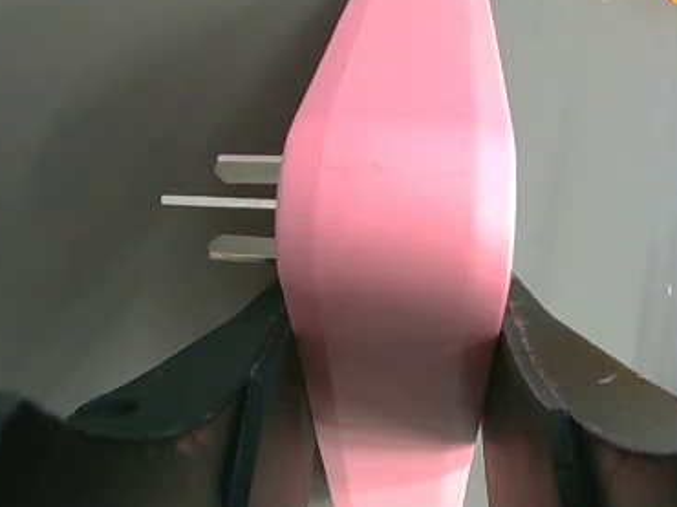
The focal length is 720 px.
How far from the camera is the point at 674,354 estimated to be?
383 mm

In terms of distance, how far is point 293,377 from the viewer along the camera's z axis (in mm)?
108

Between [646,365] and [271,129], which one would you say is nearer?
[271,129]

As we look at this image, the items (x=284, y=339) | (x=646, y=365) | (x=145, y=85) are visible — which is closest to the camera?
(x=284, y=339)

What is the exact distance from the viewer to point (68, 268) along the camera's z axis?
14.7 cm

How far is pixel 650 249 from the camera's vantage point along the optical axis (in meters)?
0.355

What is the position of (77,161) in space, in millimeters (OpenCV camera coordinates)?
(-52, -19, 147)

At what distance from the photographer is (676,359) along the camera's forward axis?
38.5 centimetres

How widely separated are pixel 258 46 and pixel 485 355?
0.104m

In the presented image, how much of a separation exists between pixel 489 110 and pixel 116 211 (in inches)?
3.47

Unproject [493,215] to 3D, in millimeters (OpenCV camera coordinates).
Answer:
(20, -5, 93)

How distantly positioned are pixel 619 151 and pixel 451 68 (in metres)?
0.248

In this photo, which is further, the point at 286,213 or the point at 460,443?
the point at 460,443

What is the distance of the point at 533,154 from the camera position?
270 millimetres

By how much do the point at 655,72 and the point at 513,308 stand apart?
300mm

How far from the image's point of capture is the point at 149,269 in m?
0.159

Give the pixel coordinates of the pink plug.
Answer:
[399,163]

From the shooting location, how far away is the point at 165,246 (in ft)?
0.531
